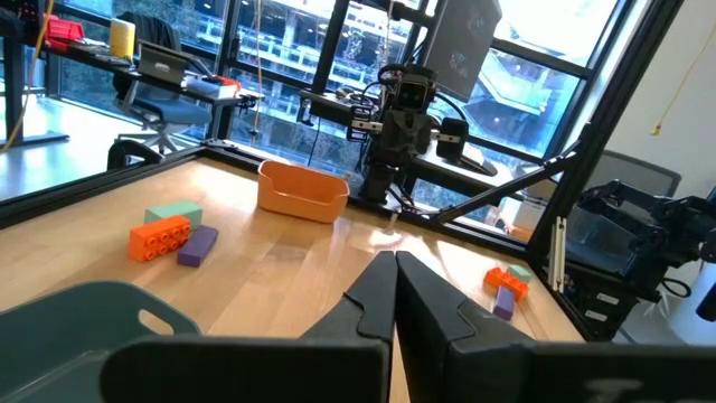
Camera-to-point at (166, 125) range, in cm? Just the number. 280.2
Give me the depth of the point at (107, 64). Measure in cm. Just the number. 182.8
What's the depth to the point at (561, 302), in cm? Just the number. 62.5
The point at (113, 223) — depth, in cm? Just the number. 43.2
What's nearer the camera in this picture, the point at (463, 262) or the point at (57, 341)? point at (57, 341)
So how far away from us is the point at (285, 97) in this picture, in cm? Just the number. 347.3
